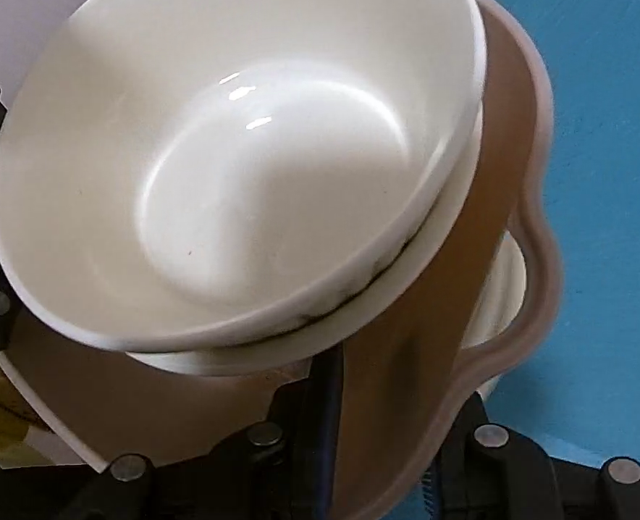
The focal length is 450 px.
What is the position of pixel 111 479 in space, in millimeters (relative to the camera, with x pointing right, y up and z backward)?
(-40, -41, -69)

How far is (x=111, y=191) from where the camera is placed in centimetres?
12.3

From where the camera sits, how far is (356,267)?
0.062 metres

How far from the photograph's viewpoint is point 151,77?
12.5cm

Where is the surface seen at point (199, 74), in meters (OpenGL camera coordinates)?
(-0.040, 0.058, -0.129)

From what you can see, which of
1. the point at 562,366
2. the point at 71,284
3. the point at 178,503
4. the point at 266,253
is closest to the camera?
the point at 178,503

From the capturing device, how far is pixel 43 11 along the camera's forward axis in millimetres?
520

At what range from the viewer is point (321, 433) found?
0.082 meters

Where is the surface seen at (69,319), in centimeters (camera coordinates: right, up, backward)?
(-4.9, -1.2, -7.7)

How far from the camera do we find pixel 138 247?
12.4 cm

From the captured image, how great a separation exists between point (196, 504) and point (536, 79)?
0.357 ft

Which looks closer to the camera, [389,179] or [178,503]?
[178,503]

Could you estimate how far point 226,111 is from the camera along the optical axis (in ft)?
0.431

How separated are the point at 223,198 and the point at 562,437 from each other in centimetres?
16.5

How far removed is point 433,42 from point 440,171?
1.76 inches

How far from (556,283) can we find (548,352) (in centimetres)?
11.1

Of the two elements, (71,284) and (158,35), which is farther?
(158,35)

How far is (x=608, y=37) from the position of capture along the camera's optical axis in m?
0.196

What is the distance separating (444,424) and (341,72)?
3.86 inches

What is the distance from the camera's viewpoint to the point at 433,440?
78mm

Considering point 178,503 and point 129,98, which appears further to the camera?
point 129,98

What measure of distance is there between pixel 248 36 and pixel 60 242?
81mm

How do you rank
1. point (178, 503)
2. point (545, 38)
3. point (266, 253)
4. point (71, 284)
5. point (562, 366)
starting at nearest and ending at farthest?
point (178, 503)
point (71, 284)
point (266, 253)
point (562, 366)
point (545, 38)
